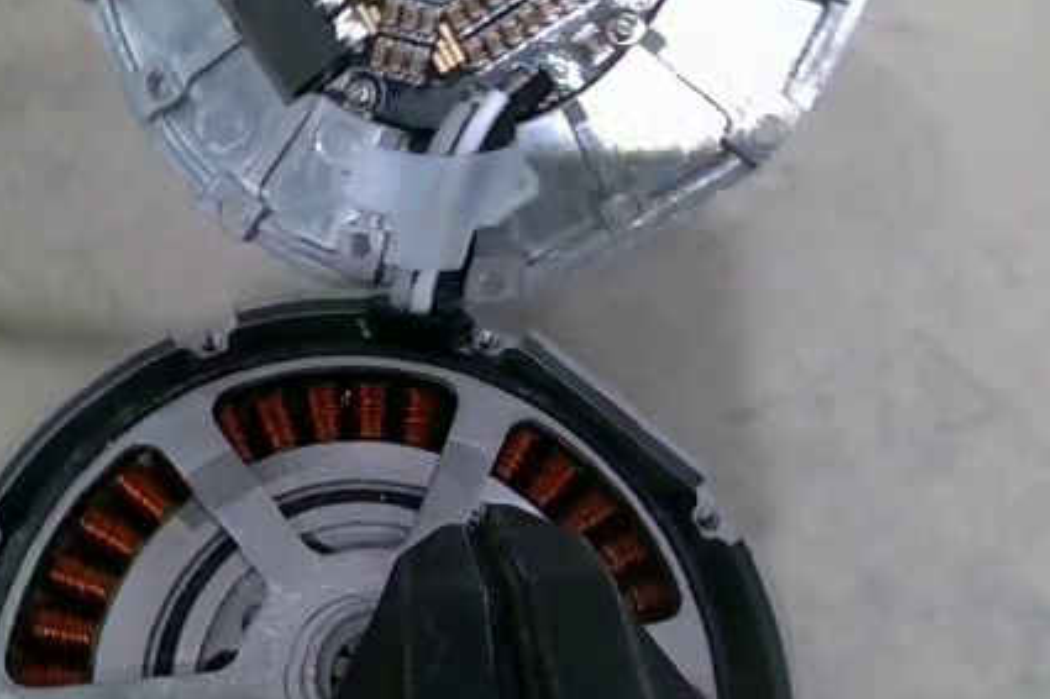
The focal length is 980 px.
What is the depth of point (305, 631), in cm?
10.3
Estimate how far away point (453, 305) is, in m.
0.116
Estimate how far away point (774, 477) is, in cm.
14.6
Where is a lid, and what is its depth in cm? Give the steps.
Pixel: (408, 77)
Opposite edges: (127, 91), (816, 91)
Size in pixels = 816 - 127 = 689 px
Real size: about 8.0 cm
Depth = focal length * real size / size in pixels = 980 * 8.0 / 689 = 11.4 cm
